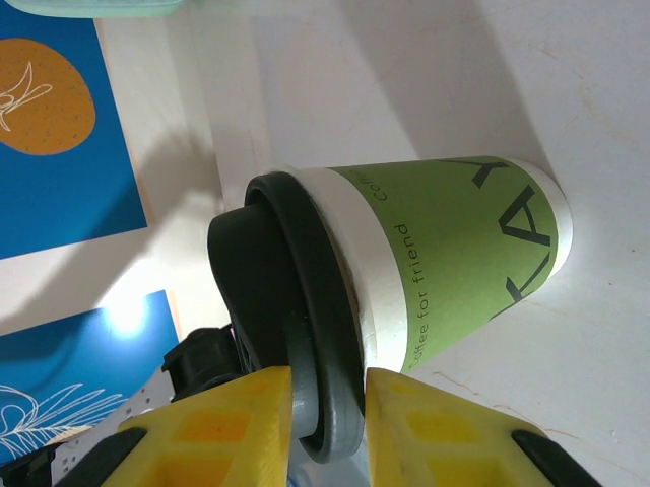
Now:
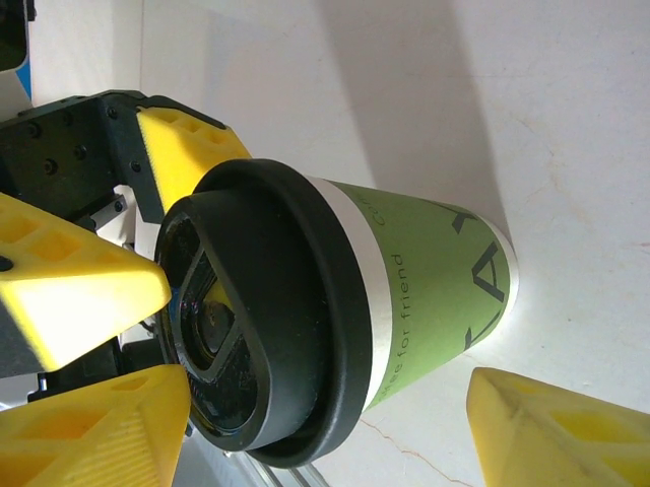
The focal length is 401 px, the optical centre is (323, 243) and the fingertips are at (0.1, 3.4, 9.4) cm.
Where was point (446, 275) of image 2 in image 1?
[464, 233]
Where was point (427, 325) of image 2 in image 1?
[448, 284]
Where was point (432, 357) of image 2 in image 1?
[467, 313]
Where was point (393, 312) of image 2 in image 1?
[403, 279]
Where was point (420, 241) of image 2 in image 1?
[430, 206]
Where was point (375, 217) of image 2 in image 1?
[376, 194]
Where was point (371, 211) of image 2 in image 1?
[372, 189]
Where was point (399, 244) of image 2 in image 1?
[404, 213]
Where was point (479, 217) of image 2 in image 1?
[515, 163]
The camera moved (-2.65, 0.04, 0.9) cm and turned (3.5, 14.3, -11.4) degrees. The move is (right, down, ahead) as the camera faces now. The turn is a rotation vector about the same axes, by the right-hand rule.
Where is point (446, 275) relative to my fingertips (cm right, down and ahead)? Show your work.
In image 1: (464, 233)
Lens distortion: small
Corrected for the turn = (464, 233) rotated by (-3.5, -14.3, 11.4) degrees = (356, 274)
Shift in x = 356 - 446 = -90 px
Pixels from centre = 356 - 323 = 33 px
Depth = (focal length × move right - pixels from centre × move ahead) / shift = (401 × (-2.65) - 33 × 0.9) / (-90) = (-1062.65 - 29.7) / (-90) = -1092.35 / (-90) = 12.1 cm
Right of the camera = (x - centre x) × depth / focal length = (446 - 323) × 12.1 / 401 = 3.7 cm
Down from the camera = (y - centre y) × depth / focal length = (275 - 243) × 12.1 / 401 = 1.0 cm
From the fingertips = (right, down, depth) - fingertips = (3.7, 1.0, 12.1) - (0.1, 3.4, 9.4) = (3.6, -2.4, 2.7) cm
Would the fingertips close on that exact spot? no
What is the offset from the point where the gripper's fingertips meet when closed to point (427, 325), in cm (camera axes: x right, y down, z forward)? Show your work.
In image 1: (448, 284)
Lens distortion: small
Corrected for the turn = (448, 284) rotated by (-3.5, -14.3, 11.4) degrees = (333, 320)
Shift in x = 333 - 427 = -94 px
Pixels from centre = 333 - 323 = 10 px
Depth = (focal length × move right - pixels from centre × move ahead) / shift = (401 × (-2.65) - 10 × 0.9) / (-94) = (-1062.65 - 9) / (-94) = -1071.65 / (-94) = 11.4 cm
Right of the camera = (x - centre x) × depth / focal length = (427 - 323) × 11.4 / 401 = 3.0 cm
Down from the camera = (y - centre y) × depth / focal length = (325 - 243) × 11.4 / 401 = 2.3 cm
From the fingertips = (right, down, depth) - fingertips = (3.0, 2.3, 11.4) - (0.1, 3.4, 9.4) = (2.9, -1.1, 2.0) cm
Would the fingertips close on that exact spot? no
